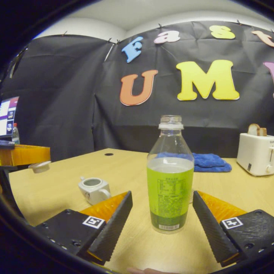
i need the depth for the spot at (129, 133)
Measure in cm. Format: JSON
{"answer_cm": 87.5}
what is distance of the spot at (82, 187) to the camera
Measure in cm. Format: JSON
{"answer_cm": 23.2}
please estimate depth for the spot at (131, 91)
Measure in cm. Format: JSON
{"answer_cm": 87.1}
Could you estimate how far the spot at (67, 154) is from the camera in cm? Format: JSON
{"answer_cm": 89.8}
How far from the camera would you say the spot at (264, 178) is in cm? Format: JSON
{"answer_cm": 22.2}
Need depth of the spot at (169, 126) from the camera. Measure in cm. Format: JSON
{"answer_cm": 13.4}
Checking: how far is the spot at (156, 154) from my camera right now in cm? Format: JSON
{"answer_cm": 13.3}
